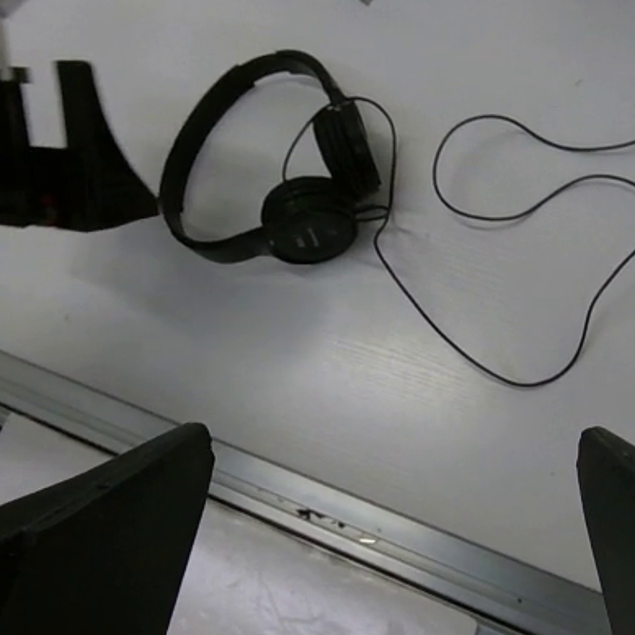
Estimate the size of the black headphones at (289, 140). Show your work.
Real span ≈ 17.2 cm
Edges: (229, 262), (325, 69)
Apparent span = sqrt((325 - 229)^2 + (262 - 69)^2) = 216 px
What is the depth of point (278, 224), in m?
0.443
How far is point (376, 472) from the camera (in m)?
0.451
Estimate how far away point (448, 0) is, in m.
0.514
